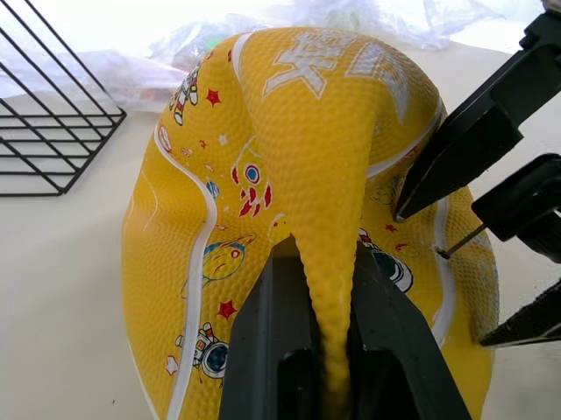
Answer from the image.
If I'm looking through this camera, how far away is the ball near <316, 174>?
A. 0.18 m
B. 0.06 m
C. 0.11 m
B. 0.06 m

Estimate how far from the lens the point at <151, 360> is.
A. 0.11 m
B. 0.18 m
A. 0.11 m

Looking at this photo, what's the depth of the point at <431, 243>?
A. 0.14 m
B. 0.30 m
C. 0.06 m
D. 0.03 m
A. 0.14 m

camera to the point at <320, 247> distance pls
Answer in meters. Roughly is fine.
0.06 m

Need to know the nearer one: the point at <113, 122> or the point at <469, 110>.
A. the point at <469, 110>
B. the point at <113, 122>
A. the point at <469, 110>

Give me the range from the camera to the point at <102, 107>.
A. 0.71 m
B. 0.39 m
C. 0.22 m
B. 0.39 m

